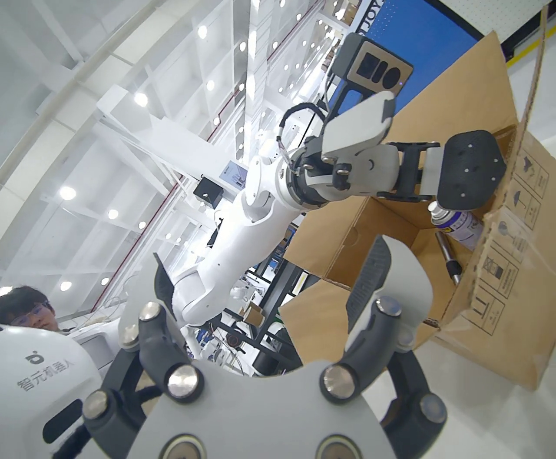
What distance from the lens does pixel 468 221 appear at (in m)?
0.301

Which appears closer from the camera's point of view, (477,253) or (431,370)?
(477,253)

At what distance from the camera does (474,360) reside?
24.9 centimetres

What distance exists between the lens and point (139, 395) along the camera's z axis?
2.71 inches

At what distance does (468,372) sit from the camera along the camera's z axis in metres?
0.255

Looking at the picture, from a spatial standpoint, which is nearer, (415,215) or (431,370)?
(431,370)

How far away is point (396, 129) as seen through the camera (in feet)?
1.215

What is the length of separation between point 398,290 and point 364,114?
0.271ft

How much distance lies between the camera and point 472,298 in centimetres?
16.7

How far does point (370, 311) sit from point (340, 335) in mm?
192

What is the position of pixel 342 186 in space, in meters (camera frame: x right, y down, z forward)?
(0.053, -0.033, 0.153)

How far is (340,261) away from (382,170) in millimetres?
327

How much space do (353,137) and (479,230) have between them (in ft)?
1.133

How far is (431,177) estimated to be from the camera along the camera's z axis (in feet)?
0.523

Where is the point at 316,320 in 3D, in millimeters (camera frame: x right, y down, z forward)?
(64, 125, 294)

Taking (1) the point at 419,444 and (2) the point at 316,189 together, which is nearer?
(1) the point at 419,444

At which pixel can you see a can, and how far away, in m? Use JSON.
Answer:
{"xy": [458, 226], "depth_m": 0.304}

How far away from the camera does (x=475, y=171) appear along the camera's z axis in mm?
139
